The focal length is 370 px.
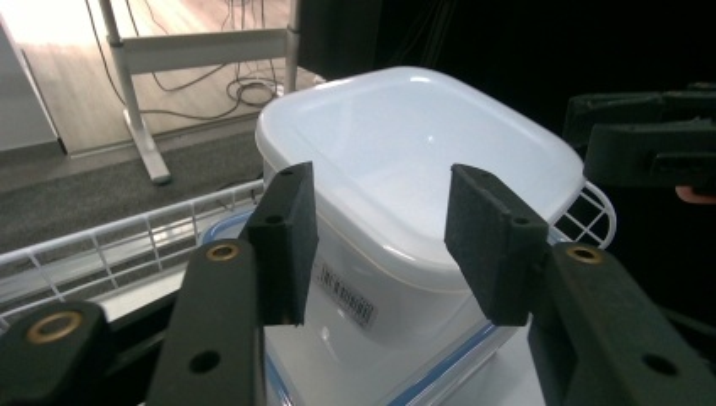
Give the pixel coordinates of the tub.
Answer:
(414, 170)

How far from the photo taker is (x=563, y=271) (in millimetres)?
66

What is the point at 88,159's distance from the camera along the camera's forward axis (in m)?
1.439

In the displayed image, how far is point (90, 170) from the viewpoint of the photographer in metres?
1.405

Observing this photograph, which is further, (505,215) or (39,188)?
(39,188)

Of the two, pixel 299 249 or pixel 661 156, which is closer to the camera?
pixel 299 249

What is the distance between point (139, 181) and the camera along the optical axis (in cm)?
141.5

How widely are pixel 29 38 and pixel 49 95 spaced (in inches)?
23.15

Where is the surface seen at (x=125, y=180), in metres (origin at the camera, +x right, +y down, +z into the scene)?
(-0.899, -0.089, 1.409)

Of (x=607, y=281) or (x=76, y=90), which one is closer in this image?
(x=607, y=281)

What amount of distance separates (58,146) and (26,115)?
15.4 centimetres

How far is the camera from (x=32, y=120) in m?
1.288

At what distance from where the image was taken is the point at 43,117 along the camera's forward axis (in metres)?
1.303

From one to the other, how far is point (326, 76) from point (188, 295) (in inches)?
72.27

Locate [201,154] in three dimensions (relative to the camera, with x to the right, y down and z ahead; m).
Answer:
(-0.685, -0.212, 1.601)

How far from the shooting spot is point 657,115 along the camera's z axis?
0.192 metres

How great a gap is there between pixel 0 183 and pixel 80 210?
0.963ft

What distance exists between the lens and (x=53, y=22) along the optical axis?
209.4 centimetres
